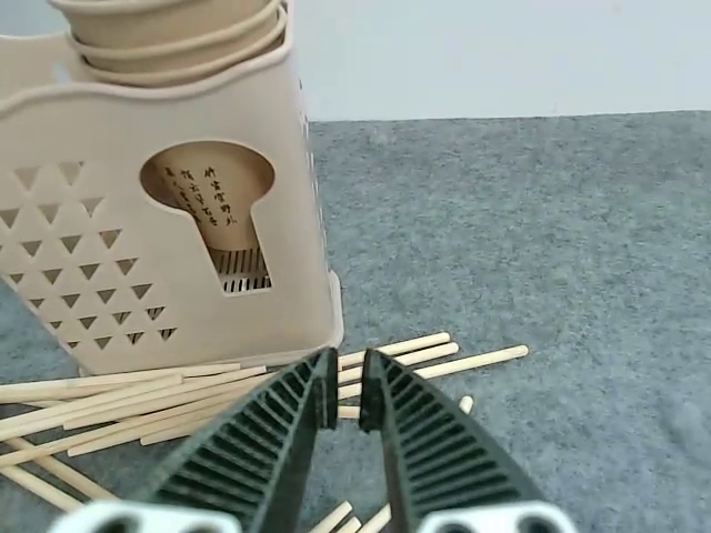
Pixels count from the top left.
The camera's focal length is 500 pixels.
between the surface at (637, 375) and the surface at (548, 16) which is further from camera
the surface at (548, 16)
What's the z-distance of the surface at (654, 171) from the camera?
approximately 36.6 centimeters
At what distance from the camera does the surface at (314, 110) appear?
approximately 46.3 centimeters
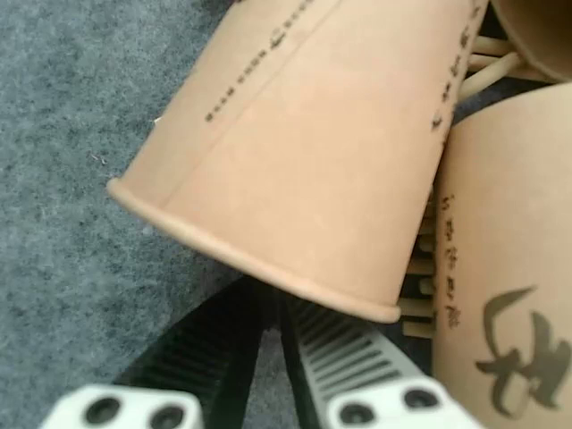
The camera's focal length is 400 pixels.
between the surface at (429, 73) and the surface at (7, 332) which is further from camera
the surface at (7, 332)
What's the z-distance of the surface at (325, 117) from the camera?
approximately 7.1 centimeters
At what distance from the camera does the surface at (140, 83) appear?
approximately 15.1 centimeters
